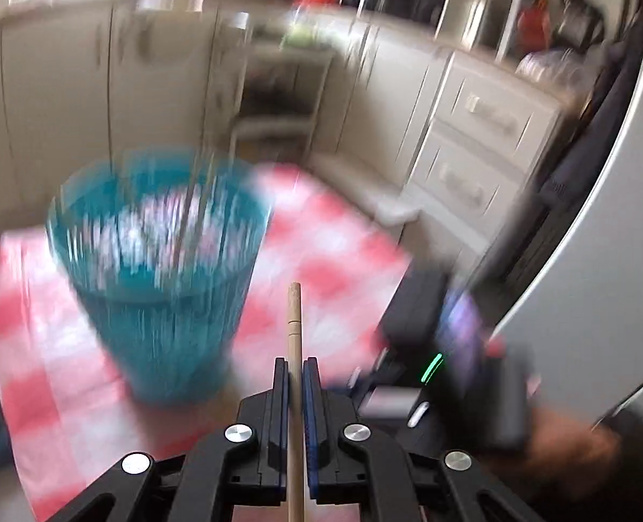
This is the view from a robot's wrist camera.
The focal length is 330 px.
Pixel (108, 330) nearer to the lens than pixel (93, 84)?
Answer: yes
closer to camera: pixel (61, 378) or pixel (314, 297)?
Answer: pixel (61, 378)
Distance of pixel (60, 497) from the lens?
Answer: 13.3 centimeters
